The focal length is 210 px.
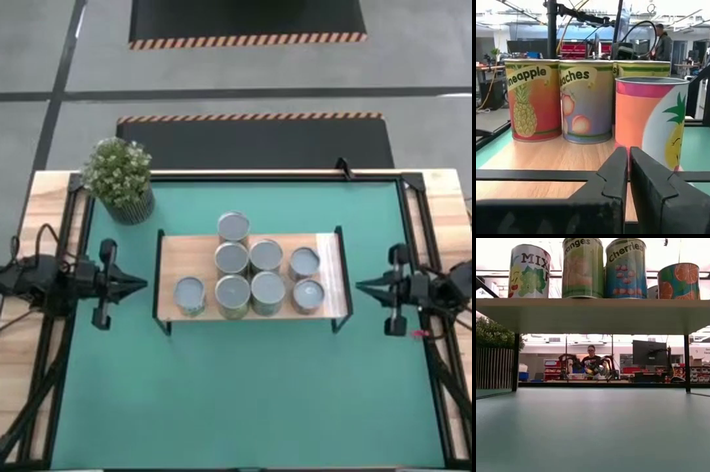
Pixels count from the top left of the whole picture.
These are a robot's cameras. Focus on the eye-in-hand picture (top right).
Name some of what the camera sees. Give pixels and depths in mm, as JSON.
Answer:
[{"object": "pineapple-labelled can", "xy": [649, 120], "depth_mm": 164}]

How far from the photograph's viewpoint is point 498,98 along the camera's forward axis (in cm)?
466.6

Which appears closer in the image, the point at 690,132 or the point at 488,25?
the point at 690,132

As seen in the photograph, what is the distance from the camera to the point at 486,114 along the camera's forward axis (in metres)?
4.251

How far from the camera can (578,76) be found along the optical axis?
23.7 centimetres

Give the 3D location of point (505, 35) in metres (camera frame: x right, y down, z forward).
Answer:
(-2.064, -1.938, 5.168)

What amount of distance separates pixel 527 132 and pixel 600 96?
0.332 feet

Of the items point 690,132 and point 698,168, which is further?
point 690,132

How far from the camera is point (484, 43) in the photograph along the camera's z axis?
504.7 centimetres

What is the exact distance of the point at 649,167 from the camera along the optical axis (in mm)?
79

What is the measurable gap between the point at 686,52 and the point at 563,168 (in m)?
5.246

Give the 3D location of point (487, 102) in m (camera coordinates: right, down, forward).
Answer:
(-2.193, -0.304, 4.565)

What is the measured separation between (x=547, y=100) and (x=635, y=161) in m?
0.191

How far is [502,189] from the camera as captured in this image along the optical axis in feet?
0.591

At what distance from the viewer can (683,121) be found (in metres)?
0.173

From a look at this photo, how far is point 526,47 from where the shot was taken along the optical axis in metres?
5.028

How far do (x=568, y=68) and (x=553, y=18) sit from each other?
103.6 cm

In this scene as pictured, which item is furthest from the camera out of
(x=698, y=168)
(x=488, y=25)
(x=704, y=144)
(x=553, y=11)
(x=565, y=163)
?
(x=488, y=25)
